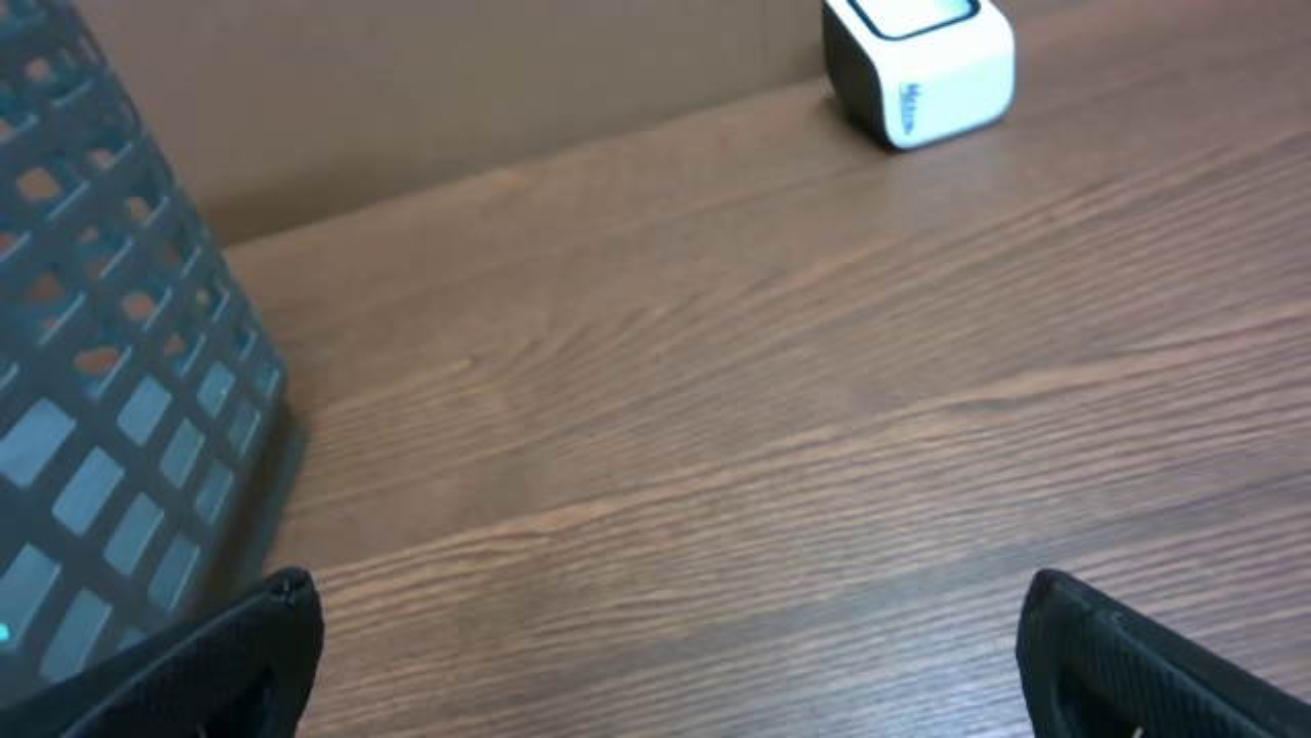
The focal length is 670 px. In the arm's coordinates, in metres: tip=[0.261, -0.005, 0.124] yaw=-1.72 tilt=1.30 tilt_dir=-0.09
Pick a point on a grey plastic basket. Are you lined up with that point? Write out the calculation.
Grey plastic basket: at (144, 372)
Where the gripper would land if lowered vertically: below the image
Offset right in the image ≈ -0.191 m
Offset up in the image ≈ 0.125 m
Image right, in the arm's axes = (cos(yaw), sin(yaw)) = (cos(-1.72), sin(-1.72)) = (-0.149, -0.989)
Image up, in the arm's axes = (-sin(yaw), cos(yaw)) = (0.989, -0.149)
Move = offset right × image right + offset up × image up = -0.191 × (-0.149, -0.989) + 0.125 × (0.989, -0.149) = (0.152, 0.170) m
Target = tip + move = (0.261, -0.005) + (0.152, 0.170) = (0.413, 0.165) m
Length of the move = √(0.152² + 0.170²) = 0.228 m
Lined up (within 0.02 m)? 0.228 ≥ 0.02, so no
